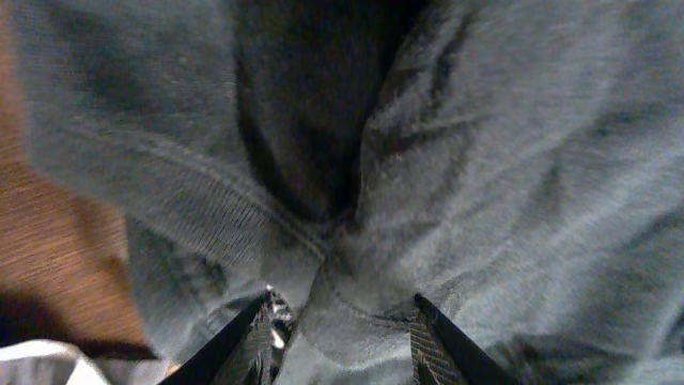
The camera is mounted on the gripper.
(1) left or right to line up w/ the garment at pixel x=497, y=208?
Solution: right
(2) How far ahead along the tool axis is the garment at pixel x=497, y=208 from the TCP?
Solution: 1.9 centimeters
